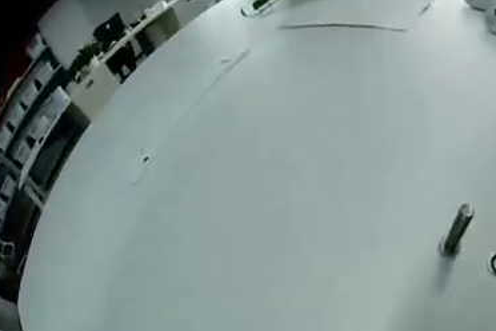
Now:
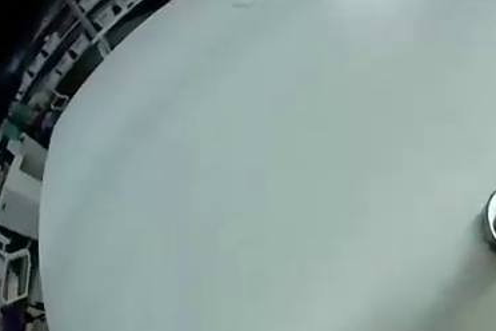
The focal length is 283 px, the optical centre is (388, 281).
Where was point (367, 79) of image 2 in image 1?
[255, 284]
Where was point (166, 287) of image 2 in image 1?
out of view
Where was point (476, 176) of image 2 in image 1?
out of view
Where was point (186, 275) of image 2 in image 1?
out of view
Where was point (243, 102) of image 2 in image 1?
[178, 325]
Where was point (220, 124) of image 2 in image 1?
out of view
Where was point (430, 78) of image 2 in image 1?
[301, 262]
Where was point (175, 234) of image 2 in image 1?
out of view
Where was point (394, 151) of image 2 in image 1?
out of view
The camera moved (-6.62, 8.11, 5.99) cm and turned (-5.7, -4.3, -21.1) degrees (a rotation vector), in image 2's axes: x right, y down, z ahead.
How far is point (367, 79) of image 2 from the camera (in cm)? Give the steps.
Match in image 1: (255, 284)
Lens distortion: too large to triangulate
Estimated depth ≈ 15.4 cm
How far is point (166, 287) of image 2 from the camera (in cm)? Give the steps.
Match in image 1: out of view, so can't triangulate
Estimated depth ≈ 13.4 cm
